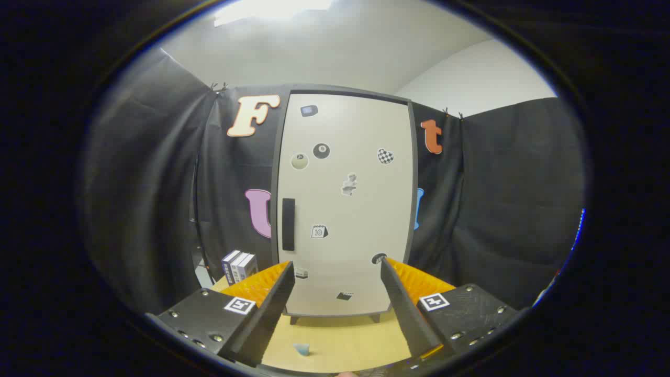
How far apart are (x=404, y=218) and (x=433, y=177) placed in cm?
64.3

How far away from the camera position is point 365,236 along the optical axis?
409 millimetres

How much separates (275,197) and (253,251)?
0.686 meters

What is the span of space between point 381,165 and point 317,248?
0.281 m

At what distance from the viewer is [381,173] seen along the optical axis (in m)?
0.405

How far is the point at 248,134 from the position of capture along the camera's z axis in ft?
2.640

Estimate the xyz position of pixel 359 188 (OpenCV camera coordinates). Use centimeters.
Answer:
(4.8, -1.8, 40.1)

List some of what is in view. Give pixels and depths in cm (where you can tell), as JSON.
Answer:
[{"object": "desk", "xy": [340, 340]}, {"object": "cabinet door", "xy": [347, 204], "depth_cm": 40.0}]

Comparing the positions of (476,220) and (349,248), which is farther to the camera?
(476,220)

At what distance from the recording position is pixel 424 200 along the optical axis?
90.2 cm

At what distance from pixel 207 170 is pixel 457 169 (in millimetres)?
1449

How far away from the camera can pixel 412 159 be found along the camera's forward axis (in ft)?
1.353

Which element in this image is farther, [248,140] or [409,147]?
[248,140]

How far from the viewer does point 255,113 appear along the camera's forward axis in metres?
0.797

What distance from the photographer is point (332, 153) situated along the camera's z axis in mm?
391

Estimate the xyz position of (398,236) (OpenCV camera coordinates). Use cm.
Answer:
(15.3, 12.2, 41.7)

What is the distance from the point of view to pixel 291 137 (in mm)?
380
